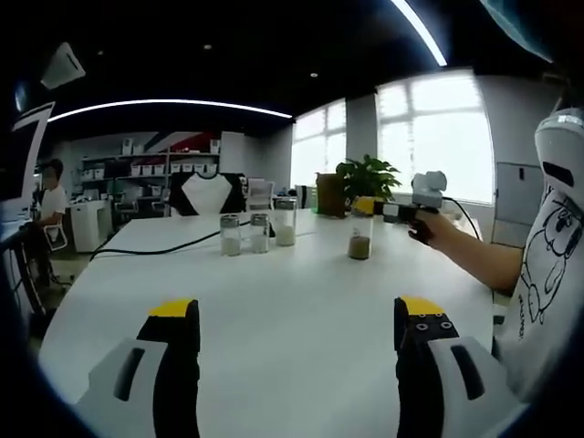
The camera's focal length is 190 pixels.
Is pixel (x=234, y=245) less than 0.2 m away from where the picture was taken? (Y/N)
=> N
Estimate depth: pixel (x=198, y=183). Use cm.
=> Estimated at 106.0 cm.
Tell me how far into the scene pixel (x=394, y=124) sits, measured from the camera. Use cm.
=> 233.8 cm.
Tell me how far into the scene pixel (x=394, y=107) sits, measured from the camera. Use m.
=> Estimated at 2.279 m.
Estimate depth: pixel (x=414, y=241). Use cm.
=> It's 58.1 cm away.
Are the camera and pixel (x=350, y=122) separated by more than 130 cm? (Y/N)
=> Y
